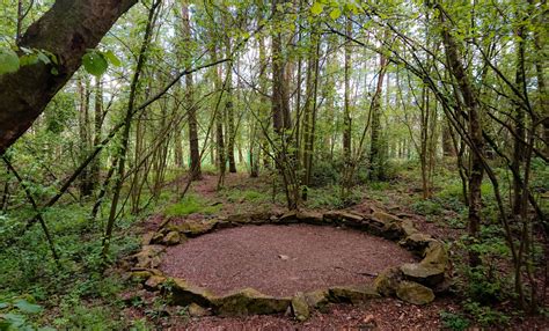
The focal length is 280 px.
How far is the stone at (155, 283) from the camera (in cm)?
325.8
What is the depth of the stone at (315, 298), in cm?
278.9
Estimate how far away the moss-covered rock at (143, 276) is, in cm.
343.2
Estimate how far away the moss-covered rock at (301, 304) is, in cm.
264.5
